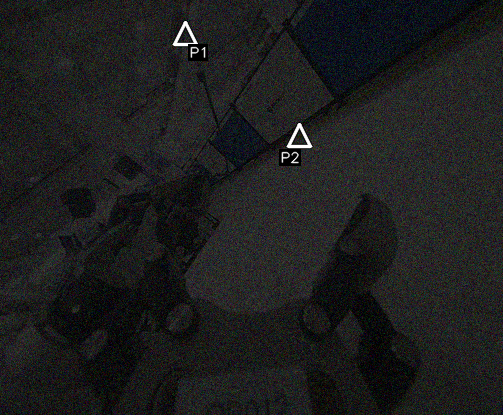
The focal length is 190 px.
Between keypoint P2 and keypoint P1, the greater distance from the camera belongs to keypoint P1.
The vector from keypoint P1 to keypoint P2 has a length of 5.82 meters.
